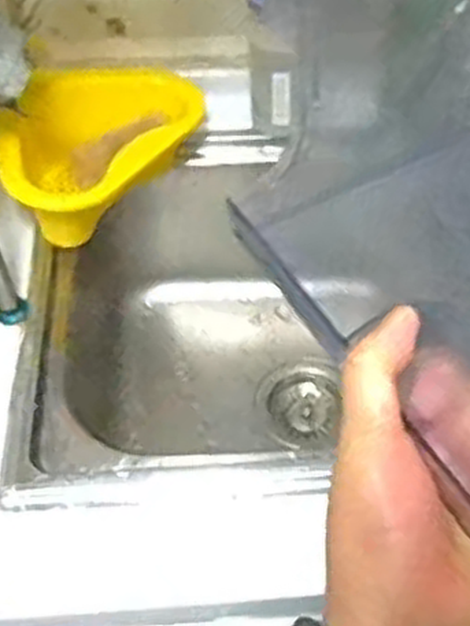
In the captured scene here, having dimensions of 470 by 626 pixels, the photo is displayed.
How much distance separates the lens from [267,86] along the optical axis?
3.159 feet

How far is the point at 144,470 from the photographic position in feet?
2.372

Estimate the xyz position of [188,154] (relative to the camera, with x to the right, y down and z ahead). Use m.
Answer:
(-0.048, -0.167, 0.969)

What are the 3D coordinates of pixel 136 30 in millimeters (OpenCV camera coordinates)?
(-99, -289, 947)

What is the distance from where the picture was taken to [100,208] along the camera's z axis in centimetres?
85.1

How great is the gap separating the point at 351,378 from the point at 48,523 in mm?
435

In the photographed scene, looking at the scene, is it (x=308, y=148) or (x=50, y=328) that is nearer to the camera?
(x=50, y=328)

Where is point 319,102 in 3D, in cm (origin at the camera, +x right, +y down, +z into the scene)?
(9.0, -22.3, 96.5)

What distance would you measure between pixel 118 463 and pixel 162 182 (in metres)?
0.352

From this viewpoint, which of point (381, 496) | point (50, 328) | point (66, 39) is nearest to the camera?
point (381, 496)

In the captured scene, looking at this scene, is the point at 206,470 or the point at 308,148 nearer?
the point at 206,470

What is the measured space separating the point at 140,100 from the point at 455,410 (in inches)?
25.00

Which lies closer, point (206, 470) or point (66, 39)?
point (206, 470)

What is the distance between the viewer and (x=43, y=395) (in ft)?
2.573

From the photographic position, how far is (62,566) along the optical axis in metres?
0.687

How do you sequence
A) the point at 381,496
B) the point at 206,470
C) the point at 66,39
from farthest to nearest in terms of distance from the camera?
1. the point at 66,39
2. the point at 206,470
3. the point at 381,496

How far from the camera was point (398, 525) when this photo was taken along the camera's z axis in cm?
31.8

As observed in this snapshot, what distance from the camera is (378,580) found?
310mm

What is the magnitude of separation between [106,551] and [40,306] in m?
0.236

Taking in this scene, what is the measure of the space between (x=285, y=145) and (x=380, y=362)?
67.8 cm

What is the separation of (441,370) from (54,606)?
0.424m

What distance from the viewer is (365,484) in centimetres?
32.1

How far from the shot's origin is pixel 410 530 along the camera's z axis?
1.042 ft
